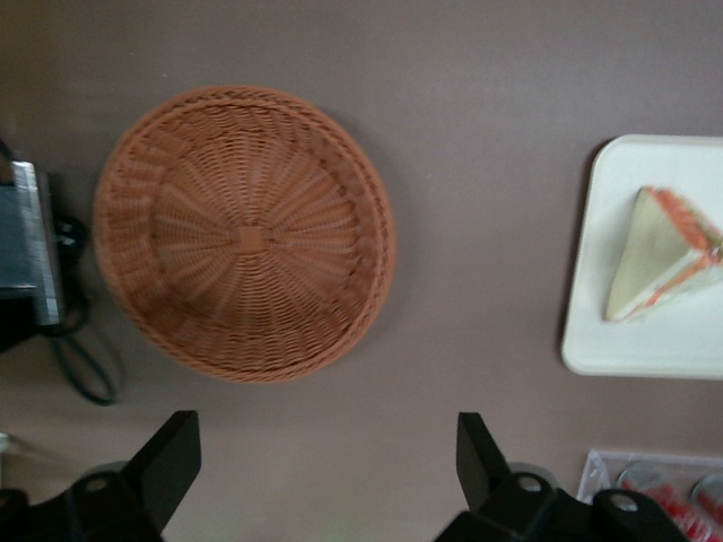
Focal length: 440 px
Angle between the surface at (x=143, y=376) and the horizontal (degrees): 0 deg
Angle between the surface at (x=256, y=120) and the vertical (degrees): 26 deg
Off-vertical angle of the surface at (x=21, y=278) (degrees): 83 deg
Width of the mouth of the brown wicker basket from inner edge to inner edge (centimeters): 27.6 centimetres
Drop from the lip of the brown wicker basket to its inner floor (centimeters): 4.6 centimetres
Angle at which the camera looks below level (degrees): 75 deg
